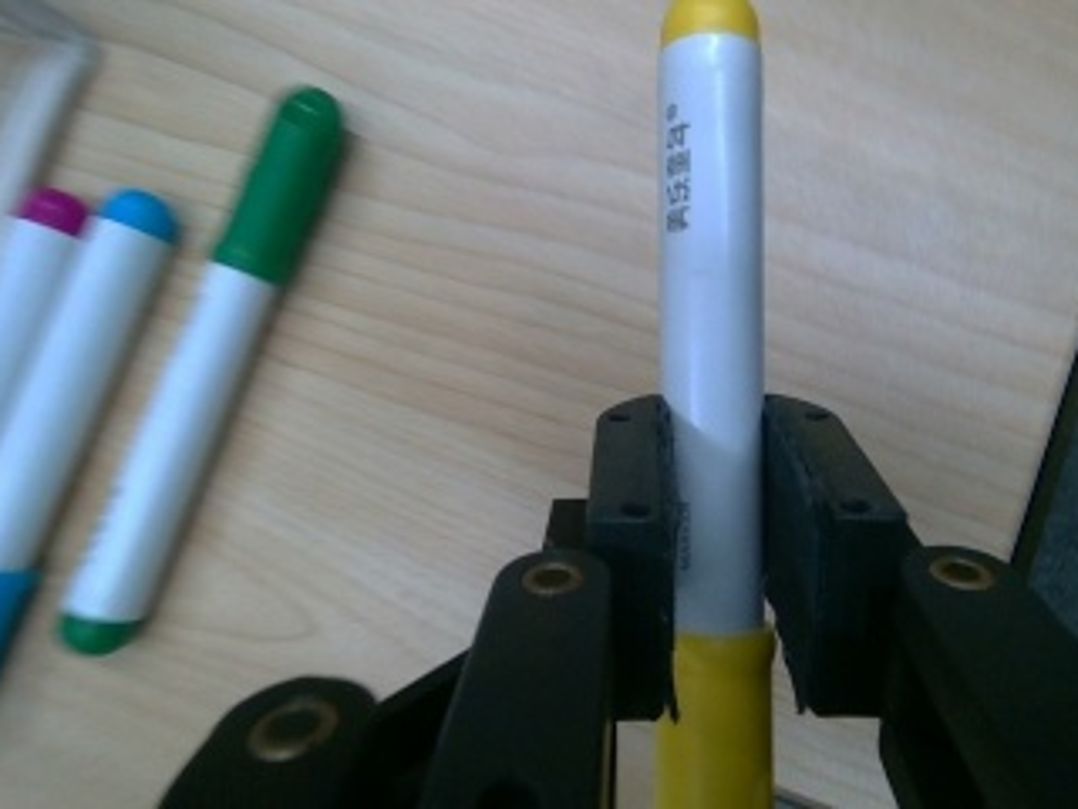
Question: Which is nearer to us in this shot, the yellow marker at (709, 254) or the green marker at (203, 369)?
Answer: The yellow marker at (709, 254) and the green marker at (203, 369) differ in depth, and the closer of them is the yellow marker.

Question: From this photo, how wide is the green marker at (203, 369)? Report lengths in millimetres.
Answer: The green marker at (203, 369) is roughly 16 mm across.

Question: How long is the green marker at (203, 369), measured along its longest visible side? Report lengths in millimetres.
Answer: The longest side of the green marker at (203, 369) is approximately 133 mm.

